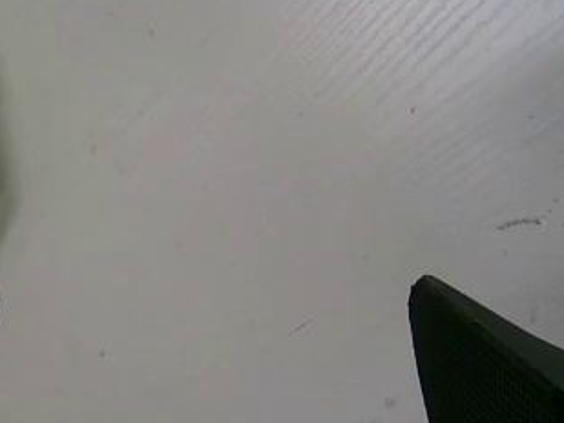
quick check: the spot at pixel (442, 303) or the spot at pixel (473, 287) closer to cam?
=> spot at pixel (442, 303)
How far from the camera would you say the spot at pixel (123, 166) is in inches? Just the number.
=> 14.7
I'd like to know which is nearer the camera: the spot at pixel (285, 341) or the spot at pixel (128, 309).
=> spot at pixel (285, 341)
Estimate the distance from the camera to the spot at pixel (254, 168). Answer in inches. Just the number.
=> 12.9
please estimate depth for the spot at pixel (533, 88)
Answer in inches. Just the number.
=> 10.0
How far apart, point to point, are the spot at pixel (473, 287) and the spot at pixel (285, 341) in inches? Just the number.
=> 3.9
